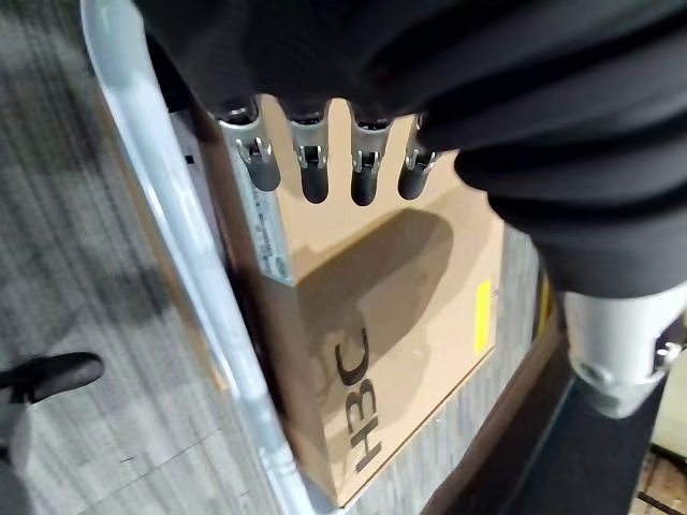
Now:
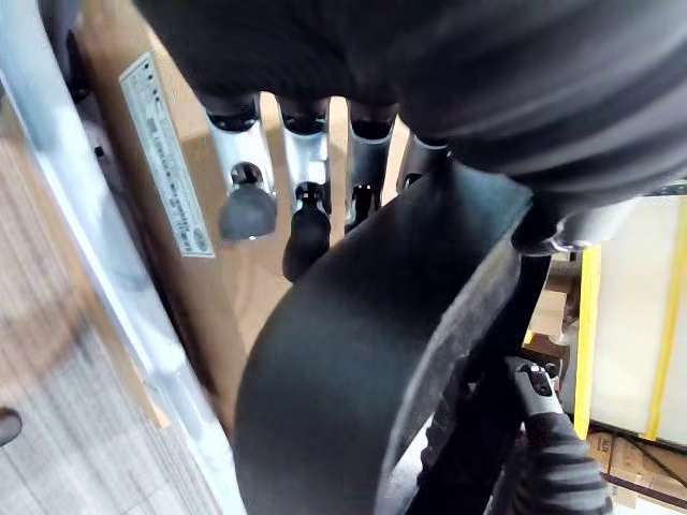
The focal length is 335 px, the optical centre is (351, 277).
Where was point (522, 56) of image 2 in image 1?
on the gripper
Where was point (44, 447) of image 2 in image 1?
[121, 390]
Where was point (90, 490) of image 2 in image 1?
[156, 429]
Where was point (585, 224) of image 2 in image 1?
moved
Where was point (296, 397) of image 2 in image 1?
moved
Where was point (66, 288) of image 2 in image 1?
[145, 253]
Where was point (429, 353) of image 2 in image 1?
moved
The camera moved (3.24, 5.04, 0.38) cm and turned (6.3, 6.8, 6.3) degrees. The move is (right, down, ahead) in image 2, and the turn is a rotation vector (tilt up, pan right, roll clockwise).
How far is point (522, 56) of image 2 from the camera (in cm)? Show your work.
Same point in image 1: it moves with the camera, so can't triangulate
Estimated depth ≈ 4.4 cm
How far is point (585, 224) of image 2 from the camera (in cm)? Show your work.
Same point in image 1: it moved, so can't triangulate
Estimated depth ≈ 8.1 cm
